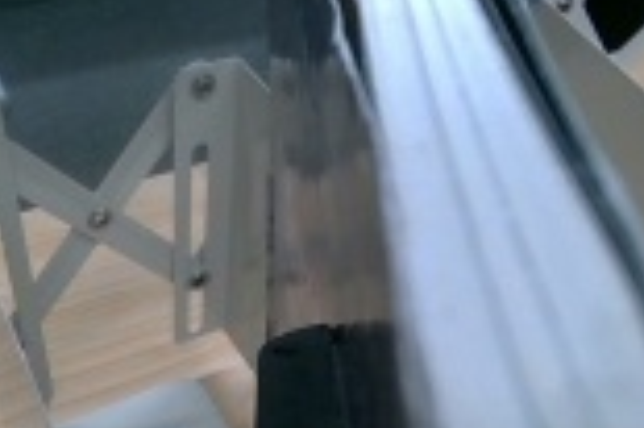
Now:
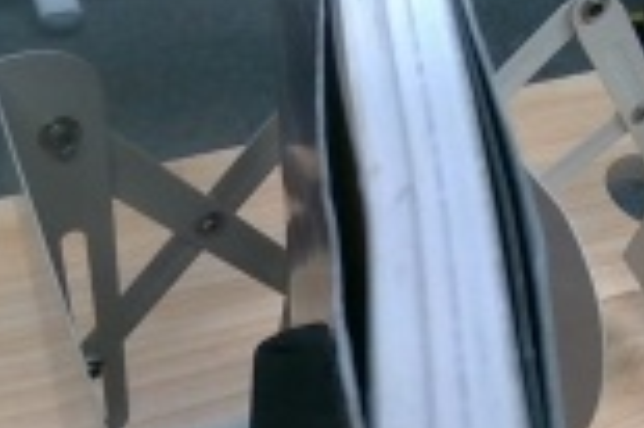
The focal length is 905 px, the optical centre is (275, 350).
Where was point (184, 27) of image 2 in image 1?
[106, 105]
